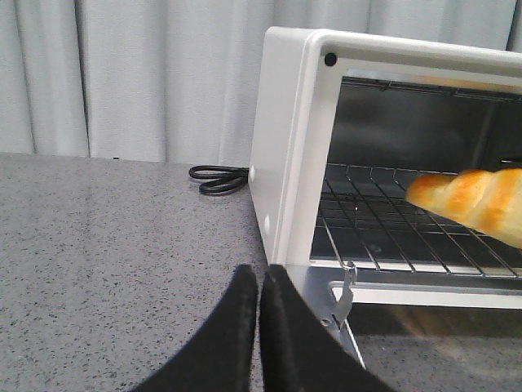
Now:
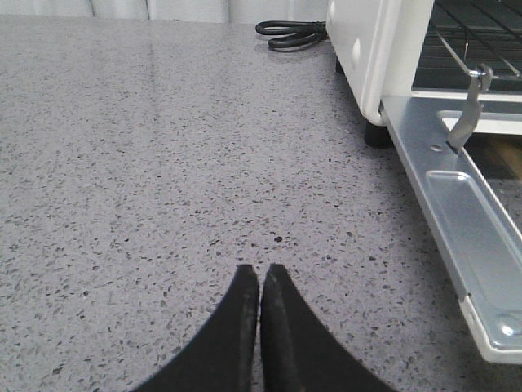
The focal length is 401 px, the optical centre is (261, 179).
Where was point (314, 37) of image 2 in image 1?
[239, 183]
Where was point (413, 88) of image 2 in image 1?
[311, 257]
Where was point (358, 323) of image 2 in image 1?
out of view
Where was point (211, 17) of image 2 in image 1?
[149, 155]
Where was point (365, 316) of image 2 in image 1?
out of view
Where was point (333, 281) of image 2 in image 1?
out of view
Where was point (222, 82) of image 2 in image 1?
[155, 230]
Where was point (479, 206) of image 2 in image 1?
hidden
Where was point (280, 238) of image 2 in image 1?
out of view
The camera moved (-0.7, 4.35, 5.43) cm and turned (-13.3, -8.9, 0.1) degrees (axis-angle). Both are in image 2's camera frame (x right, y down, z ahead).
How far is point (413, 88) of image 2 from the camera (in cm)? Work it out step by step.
Same point in image 1: (311, 257)
Lens distortion: small
With the camera's turn undone = (311, 257) rotated by (13.3, 8.9, -0.1) degrees = (375, 164)
Parallax in y = 164 - 88 = 76 px
Pixels from centre = 164 - 179 = -15 px
Depth = (focal length × move down - pixels from centre × move ahead) / parallax = (401 × 4.35 - (-15) × 5.43) / 76 = (1744.35 - (-81.45)) / 76 = 1825.8 / 76 = 24.0 cm
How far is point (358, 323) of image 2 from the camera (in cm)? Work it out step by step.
Same point in image 1: out of view, so can't triangulate
Estimated depth ≈ 16.0 cm
